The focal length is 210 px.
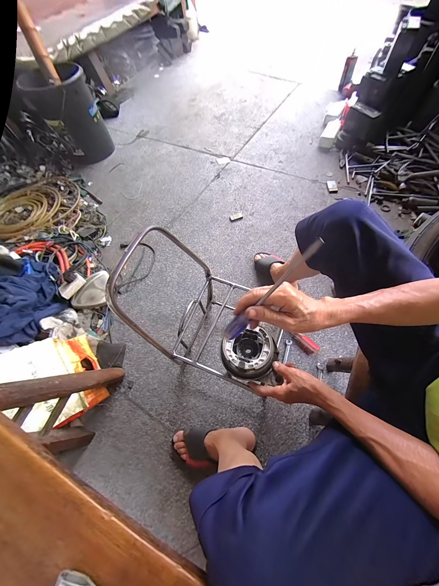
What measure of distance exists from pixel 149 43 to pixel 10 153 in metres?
1.592

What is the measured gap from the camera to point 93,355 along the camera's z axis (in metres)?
0.678

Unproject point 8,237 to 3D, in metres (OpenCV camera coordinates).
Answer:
(-0.974, -0.253, 1.003)

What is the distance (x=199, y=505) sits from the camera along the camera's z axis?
0.818 feet

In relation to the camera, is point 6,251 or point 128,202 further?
point 128,202

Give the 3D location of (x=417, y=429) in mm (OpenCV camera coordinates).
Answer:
(328, 226, 324)

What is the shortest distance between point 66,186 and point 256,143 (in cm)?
112.8

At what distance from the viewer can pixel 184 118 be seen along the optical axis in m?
1.517

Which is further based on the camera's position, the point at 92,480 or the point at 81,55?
the point at 81,55

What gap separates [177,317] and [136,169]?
101.1cm

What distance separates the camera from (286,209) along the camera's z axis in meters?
0.991

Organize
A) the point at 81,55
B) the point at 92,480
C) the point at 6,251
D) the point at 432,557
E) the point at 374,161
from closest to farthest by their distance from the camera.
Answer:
the point at 432,557 < the point at 92,480 < the point at 6,251 < the point at 374,161 < the point at 81,55

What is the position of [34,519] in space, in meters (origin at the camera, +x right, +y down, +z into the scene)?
(-0.211, 0.260, 0.235)

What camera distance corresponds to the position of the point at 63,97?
3.598 ft

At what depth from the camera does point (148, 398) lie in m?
0.649

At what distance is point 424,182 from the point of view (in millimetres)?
955

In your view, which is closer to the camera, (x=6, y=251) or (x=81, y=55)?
(x=6, y=251)

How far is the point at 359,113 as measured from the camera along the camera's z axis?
41.68 inches

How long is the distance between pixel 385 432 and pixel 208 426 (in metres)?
0.454

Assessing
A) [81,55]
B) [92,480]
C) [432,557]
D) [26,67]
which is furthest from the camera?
[81,55]

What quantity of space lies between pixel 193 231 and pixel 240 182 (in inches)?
16.36

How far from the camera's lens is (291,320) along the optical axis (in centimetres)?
28.0

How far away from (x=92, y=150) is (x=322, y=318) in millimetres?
1645
